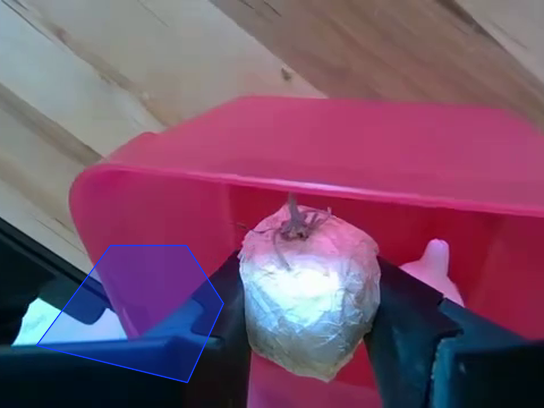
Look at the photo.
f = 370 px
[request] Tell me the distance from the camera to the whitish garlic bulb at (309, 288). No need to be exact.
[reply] Around 8 centimeters
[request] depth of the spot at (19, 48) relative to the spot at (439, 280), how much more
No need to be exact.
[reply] Around 3 centimeters
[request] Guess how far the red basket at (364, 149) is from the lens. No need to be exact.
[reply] Around 8 centimeters
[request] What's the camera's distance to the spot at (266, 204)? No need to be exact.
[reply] Around 16 centimeters
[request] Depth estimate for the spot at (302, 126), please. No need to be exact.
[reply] Around 10 centimeters
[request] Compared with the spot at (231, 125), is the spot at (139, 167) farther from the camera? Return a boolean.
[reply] False
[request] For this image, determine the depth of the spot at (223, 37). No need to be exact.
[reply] Around 12 centimeters
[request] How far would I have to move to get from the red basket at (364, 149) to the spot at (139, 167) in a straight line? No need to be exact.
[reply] Around 5 centimeters
